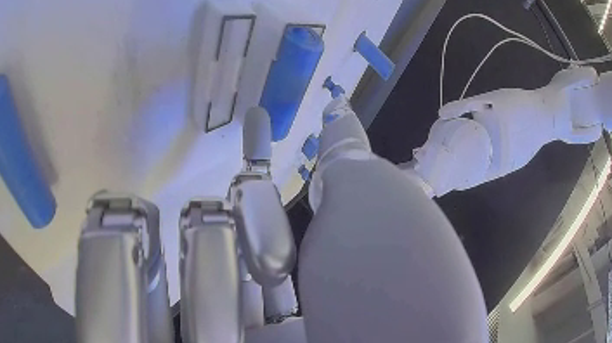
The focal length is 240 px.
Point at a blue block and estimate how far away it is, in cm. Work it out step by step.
Position in the image: (288, 78)
Edge pixels: (270, 72), (307, 87)
Size in pixels = √((307 - 270)² + (87 - 72)²) = 40 px
Actual size ≈ 2.2 cm
Distance from the camera = focal length · actual size / size in pixels = 240 · 2.2 / 40 = 13.2 cm
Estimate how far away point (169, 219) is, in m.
0.17
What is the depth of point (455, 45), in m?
0.52
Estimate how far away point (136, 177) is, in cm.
11.1
